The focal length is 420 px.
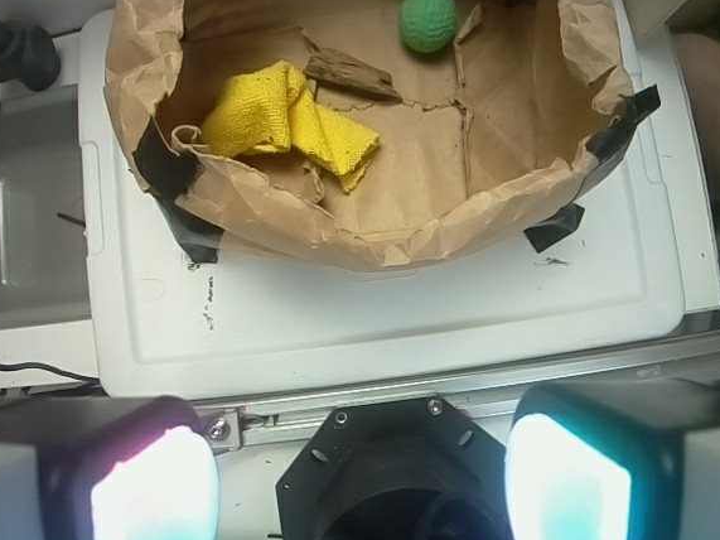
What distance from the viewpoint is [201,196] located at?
170 mm

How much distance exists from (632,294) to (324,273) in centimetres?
21.2

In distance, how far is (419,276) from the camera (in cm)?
27.9

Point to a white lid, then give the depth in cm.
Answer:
[377,308], 27.7 cm

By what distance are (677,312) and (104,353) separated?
39.9cm

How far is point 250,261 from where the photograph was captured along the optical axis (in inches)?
10.93

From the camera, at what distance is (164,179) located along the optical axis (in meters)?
0.17

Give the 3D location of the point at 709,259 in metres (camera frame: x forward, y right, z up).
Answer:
(0.288, 0.252, 0.008)

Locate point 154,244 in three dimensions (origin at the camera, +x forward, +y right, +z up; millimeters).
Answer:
(277, -141, 18)

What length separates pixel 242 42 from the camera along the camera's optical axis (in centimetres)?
28.5

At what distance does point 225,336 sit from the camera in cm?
27.3

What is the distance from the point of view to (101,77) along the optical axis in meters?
0.29

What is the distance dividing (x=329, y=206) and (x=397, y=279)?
0.220 ft

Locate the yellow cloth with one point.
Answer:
(283, 119)

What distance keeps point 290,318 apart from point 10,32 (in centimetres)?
28.9

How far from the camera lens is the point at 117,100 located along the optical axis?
0.552ft
